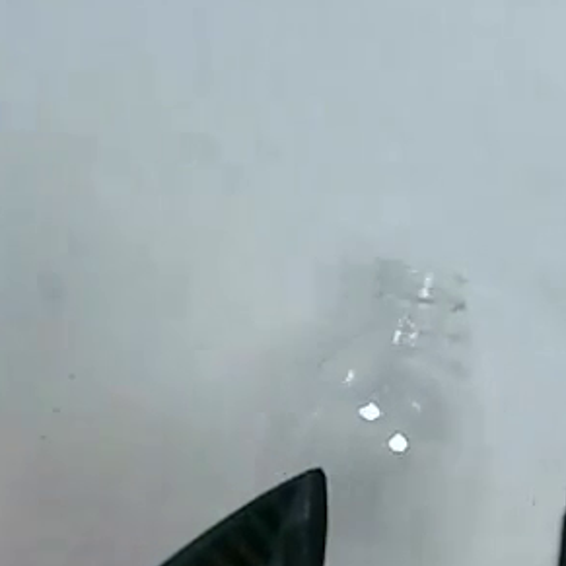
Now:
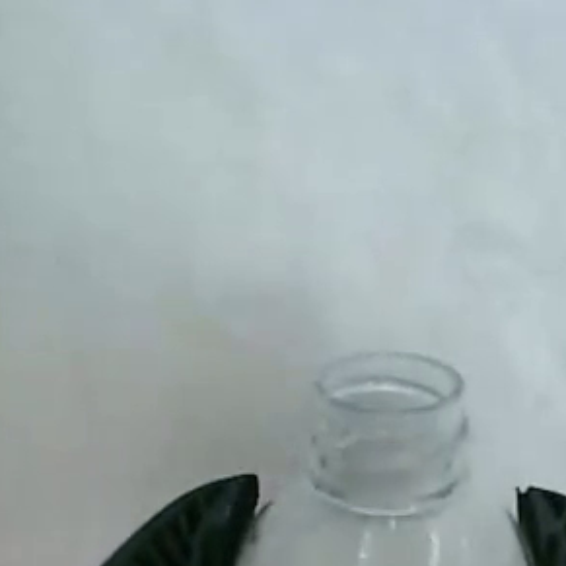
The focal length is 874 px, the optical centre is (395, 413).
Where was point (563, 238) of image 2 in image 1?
[457, 287]
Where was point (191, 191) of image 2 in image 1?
[213, 282]
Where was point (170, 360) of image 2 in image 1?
[198, 403]
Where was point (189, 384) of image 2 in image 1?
[211, 419]
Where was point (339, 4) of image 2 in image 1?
[300, 157]
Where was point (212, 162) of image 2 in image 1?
[226, 262]
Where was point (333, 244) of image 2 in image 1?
[304, 307]
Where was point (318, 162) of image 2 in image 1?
[292, 254]
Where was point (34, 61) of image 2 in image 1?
[122, 213]
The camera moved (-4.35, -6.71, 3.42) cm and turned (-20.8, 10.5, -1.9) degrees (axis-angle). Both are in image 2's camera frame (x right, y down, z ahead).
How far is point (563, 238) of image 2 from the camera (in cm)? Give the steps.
Match in image 1: (457, 287)
Lens distortion: small
With the camera's turn undone = (457, 287) rotated by (20.8, -10.5, 1.9) degrees = (303, -74)
Parallax in y = -74 - 238 = -312 px
Pixels from centre = -74 - 413 = -487 px
Depth = (focal length · move down - pixels from centre · move ahead) / parallax = (874 · (-6.71) - (-487) · 3.42) / (-312) = (-5864.54 - (-1665.54)) / (-312) = -4199 / (-312) = 13.5 cm
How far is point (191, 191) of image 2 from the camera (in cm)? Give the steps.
Match in image 1: (213, 282)
Lens distortion: small
With the camera's turn undone = (213, 282) rotated by (20.8, -10.5, 1.9) degrees = (7, -111)
Parallax in y = -111 - 191 = -302 px
Pixels from centre = -111 - 413 = -524 px
Depth = (focal length · move down - pixels from centre · move ahead) / parallax = (874 · (-6.71) - (-524) · 3.42) / (-302) = (-5864.54 - (-1792.08)) / (-302) = -4072.46 / (-302) = 13.5 cm
